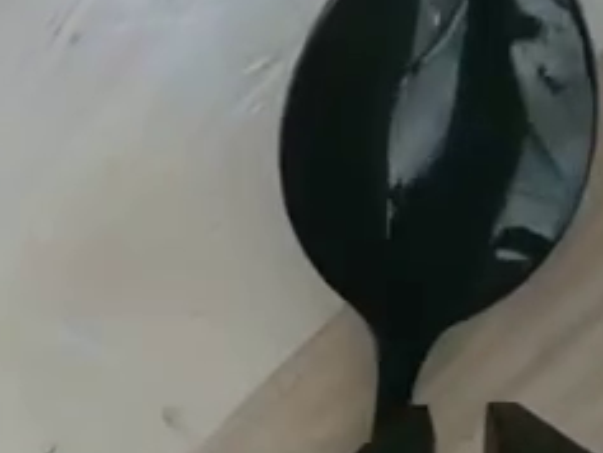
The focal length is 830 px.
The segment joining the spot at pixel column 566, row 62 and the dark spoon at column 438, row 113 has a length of 16 millimeters.
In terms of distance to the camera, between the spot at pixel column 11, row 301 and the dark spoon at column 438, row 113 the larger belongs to the spot at pixel column 11, row 301.
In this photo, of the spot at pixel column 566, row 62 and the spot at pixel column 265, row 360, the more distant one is the spot at pixel column 265, row 360.
